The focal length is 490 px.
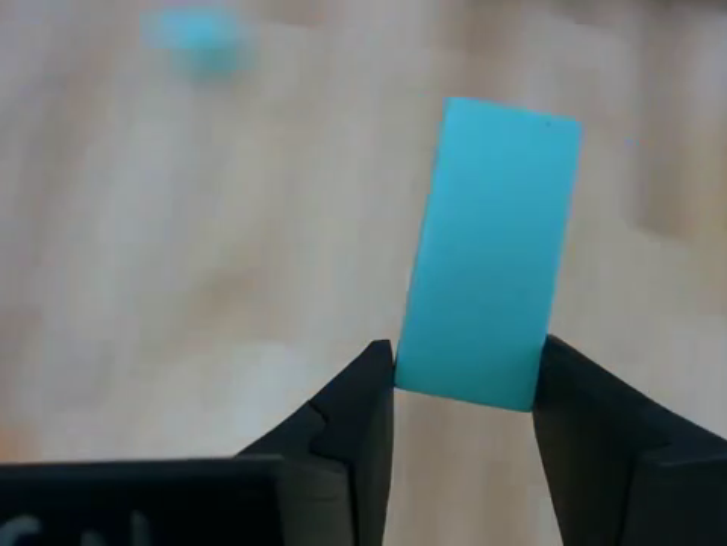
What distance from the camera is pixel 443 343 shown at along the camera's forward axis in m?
0.096

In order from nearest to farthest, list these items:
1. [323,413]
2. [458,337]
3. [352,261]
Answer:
[323,413] → [458,337] → [352,261]

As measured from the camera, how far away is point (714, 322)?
0.291 metres

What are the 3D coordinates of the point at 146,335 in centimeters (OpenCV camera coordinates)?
(-12.1, 3.6, 28.8)

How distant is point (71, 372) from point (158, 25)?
0.744ft

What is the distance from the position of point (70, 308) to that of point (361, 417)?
27.5 centimetres

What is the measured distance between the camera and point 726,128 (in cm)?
32.6

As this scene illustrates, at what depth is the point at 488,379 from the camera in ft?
0.312

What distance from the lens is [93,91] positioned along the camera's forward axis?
1.066 feet

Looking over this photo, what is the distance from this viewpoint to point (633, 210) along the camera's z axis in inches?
12.19

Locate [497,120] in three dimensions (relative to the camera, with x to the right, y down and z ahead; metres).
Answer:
(0.027, -0.031, 0.098)

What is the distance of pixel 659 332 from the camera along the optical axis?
0.290 m

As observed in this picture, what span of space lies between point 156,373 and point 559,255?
0.250m

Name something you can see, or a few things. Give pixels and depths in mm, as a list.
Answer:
- cyan block (489, 251): 96 mm

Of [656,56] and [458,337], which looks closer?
[458,337]

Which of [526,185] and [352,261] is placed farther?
[352,261]

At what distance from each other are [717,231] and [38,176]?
1.415ft

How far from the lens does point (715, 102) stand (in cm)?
33.1
